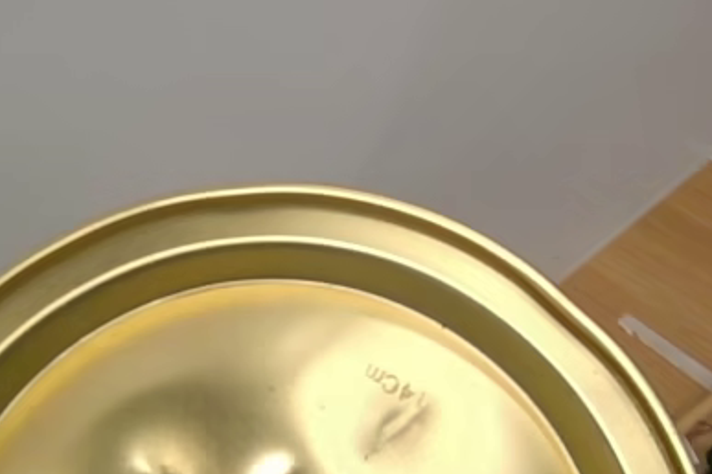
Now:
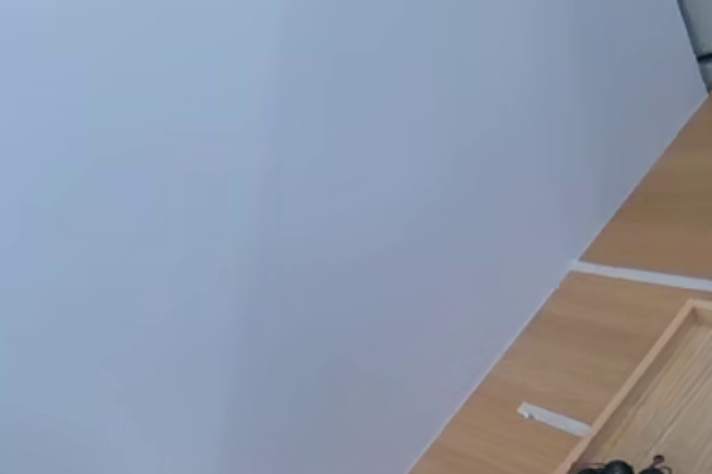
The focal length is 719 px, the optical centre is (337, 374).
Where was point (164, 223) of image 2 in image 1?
[414, 58]
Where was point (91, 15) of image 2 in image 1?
out of view
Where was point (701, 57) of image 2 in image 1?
out of view
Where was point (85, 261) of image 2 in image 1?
[302, 93]
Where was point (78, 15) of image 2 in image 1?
out of view
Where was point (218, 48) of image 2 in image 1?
out of view
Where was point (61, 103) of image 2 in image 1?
out of view
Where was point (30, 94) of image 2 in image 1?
out of view
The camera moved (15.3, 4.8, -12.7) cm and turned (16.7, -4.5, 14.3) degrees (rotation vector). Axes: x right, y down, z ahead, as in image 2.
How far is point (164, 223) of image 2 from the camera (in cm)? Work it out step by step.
Match in image 1: (414, 58)
Lens distortion: small
With the camera's turn undone = (414, 58) rotated by (-16.7, 4.5, -14.3) degrees = (413, 267)
Shift in x = 413 - 164 = 249 px
Pixels from centre = 413 - 337 = 76 px
Depth = (focal length * move right - pixels from centre * move ahead) / shift = (719 * 15.3 - 76 * (-12.7)) / 249 = (11000.7 - (-965.2)) / 249 = 11965.9 / 249 = 48.1 cm
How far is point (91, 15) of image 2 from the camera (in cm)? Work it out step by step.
Match in image 1: out of view, so can't triangulate
Depth by eye ≈ 42.1 cm
